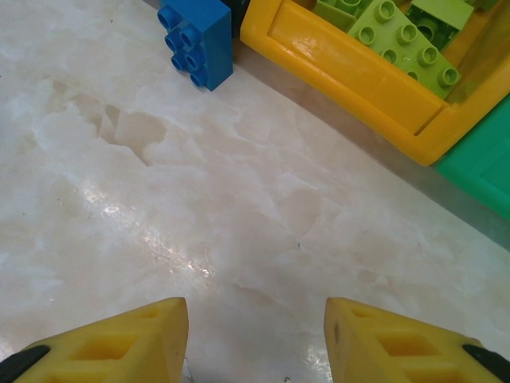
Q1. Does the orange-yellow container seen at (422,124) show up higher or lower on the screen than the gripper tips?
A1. higher

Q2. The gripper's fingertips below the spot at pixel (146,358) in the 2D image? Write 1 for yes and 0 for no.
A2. 0

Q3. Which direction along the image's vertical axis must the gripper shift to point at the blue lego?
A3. up

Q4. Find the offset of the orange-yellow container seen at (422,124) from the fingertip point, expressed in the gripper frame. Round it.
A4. right 3 inches, up 2 inches and forward 3 inches

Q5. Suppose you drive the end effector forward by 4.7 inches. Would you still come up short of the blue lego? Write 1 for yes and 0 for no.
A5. 0

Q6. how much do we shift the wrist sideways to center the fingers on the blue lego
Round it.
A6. left 1 inch

